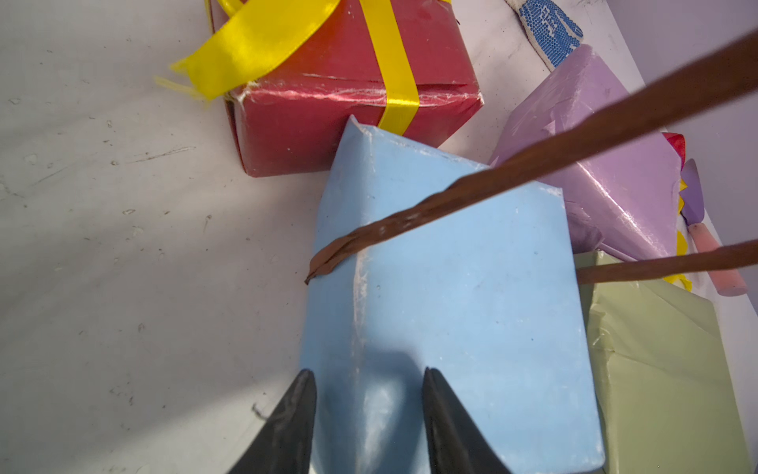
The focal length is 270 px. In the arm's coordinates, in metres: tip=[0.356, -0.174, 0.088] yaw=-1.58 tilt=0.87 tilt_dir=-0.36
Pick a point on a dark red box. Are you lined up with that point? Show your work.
Dark red box: at (290, 111)
Going straight down, the gripper lands at: (373, 384)
Gap right in the image ≈ -0.038 m
Gap up in the image ≈ 0.100 m
Image right, in the arm's axes = (cos(yaw), sin(yaw)) = (cos(-1.58), sin(-1.58)) = (-0.009, -1.000)
Image up, in the arm's axes = (-sin(yaw), cos(yaw)) = (1.000, -0.009)
Move = gap right * image right + gap up * image up = -0.038 * (-0.009, -1.000) + 0.100 * (1.000, -0.009) = (0.100, 0.037) m
Target = tip + move = (0.356, -0.174) + (0.100, 0.037) = (0.456, -0.137) m
Distance to move = sqrt(0.100^2 + 0.037^2) = 0.107 m
Lined up (within 0.02 m)? 0.107 >= 0.02, so no
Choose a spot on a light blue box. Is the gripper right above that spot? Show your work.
Light blue box: at (459, 298)
Going straight down, the gripper lands at: (373, 384)
Gap right in the image ≈ 0.034 m
Gap up in the image ≈ 0.028 m
Image right, in the arm's axes = (cos(yaw), sin(yaw)) = (cos(-1.58), sin(-1.58)) = (-0.009, -1.000)
Image up, in the arm's axes = (-sin(yaw), cos(yaw)) = (1.000, -0.009)
Move = gap right * image right + gap up * image up = 0.034 * (-0.009, -1.000) + 0.028 * (1.000, -0.009) = (0.028, -0.034) m
Target = tip + move = (0.356, -0.174) + (0.028, -0.034) = (0.384, -0.208) m
Distance to move = sqrt(0.028^2 + (-0.034)^2) = 0.044 m
Lined up (within 0.02 m)? 0.044 >= 0.02, so no
